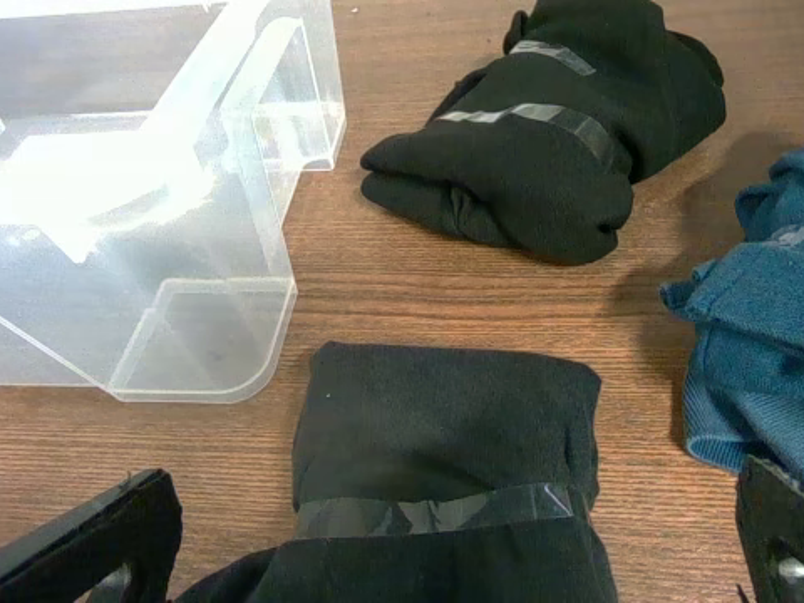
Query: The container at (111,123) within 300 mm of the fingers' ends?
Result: No.
